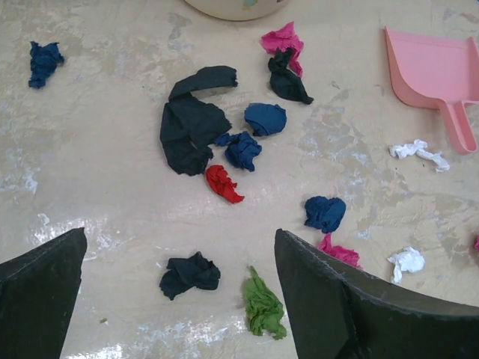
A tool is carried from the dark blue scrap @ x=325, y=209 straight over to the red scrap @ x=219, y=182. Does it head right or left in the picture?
Left

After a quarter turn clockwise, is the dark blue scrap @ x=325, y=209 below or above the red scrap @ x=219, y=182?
Below

